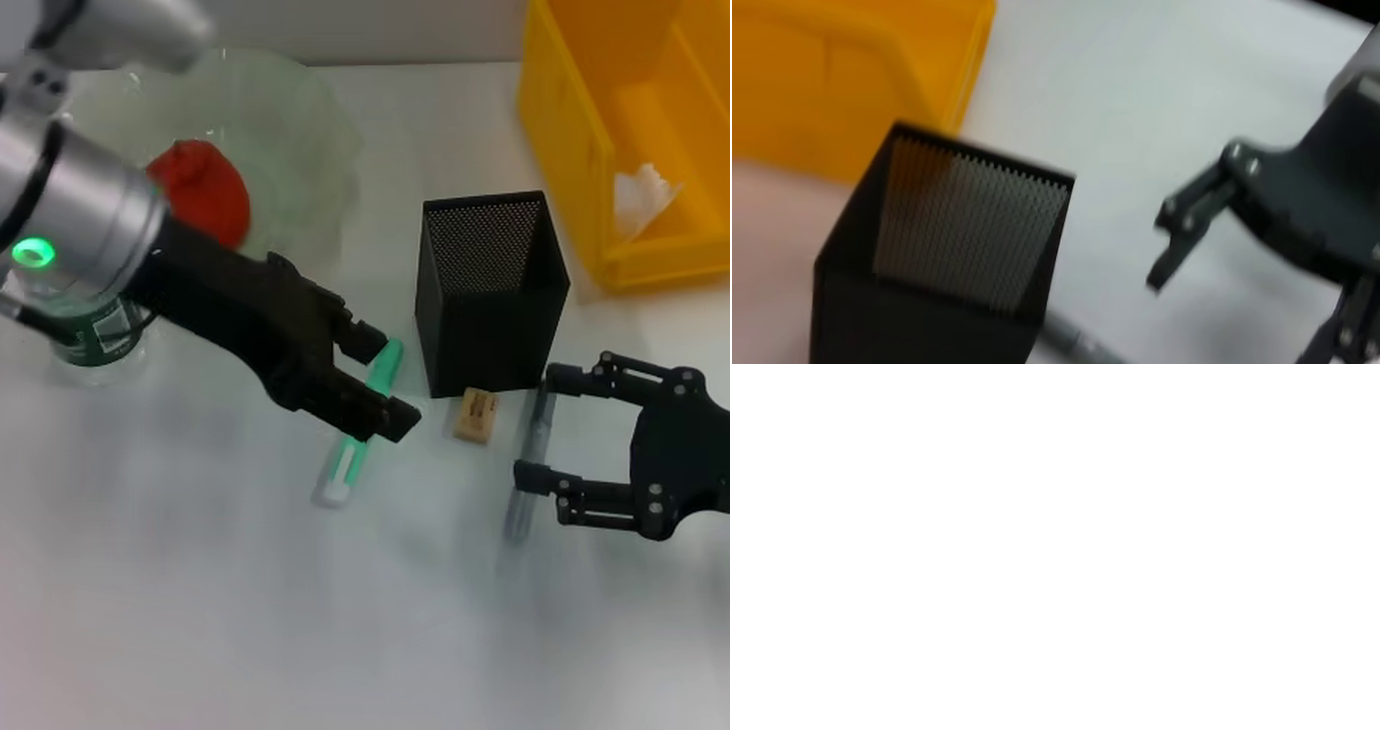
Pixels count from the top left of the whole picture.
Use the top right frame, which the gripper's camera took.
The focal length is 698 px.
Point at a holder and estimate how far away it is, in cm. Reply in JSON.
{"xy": [940, 305], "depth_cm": 21.9}
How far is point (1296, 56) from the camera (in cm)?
62.2
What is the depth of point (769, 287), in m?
0.322
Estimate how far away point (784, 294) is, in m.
0.322
